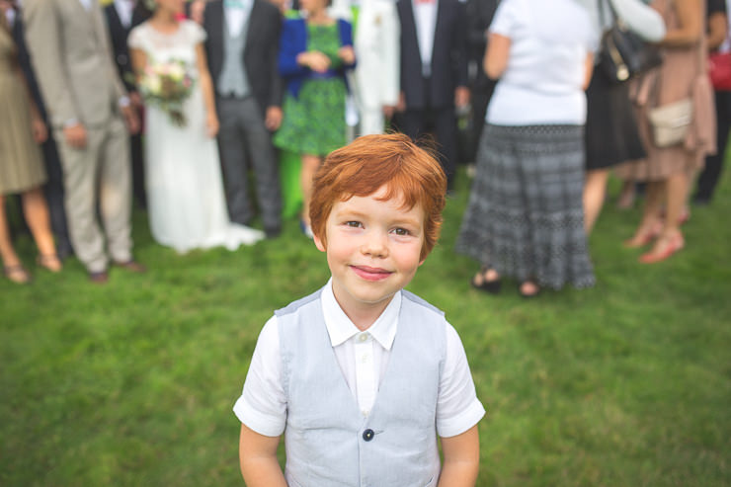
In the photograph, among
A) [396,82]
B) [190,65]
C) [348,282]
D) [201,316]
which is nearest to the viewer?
[348,282]

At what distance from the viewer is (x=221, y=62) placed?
4816mm

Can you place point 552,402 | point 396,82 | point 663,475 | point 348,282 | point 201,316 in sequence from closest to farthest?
point 348,282
point 663,475
point 552,402
point 201,316
point 396,82

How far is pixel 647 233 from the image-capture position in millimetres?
4934

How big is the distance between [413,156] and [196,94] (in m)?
4.01

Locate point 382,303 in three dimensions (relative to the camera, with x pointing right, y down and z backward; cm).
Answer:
(4, 15, -142)

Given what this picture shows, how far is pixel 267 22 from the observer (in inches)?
187

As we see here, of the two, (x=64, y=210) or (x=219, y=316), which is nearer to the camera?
(x=219, y=316)

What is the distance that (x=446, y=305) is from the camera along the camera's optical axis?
150 inches

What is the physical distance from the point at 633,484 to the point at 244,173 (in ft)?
13.3

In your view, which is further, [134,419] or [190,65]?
[190,65]

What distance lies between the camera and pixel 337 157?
1.36 meters

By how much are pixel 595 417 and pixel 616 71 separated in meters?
2.14

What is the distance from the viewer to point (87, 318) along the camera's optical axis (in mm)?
3721

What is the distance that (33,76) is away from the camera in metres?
4.00

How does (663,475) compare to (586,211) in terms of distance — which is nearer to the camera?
(663,475)

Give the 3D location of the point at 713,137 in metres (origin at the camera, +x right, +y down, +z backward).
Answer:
(2.59, -0.79, -4.15)

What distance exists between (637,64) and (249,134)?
3170 mm

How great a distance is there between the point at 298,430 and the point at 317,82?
3.94 m

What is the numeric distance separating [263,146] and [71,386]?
2.73m

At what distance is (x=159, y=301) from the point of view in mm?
3916

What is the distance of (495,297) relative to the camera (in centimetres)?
396

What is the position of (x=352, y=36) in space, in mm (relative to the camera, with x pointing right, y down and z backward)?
(-117, -1820, -4898)
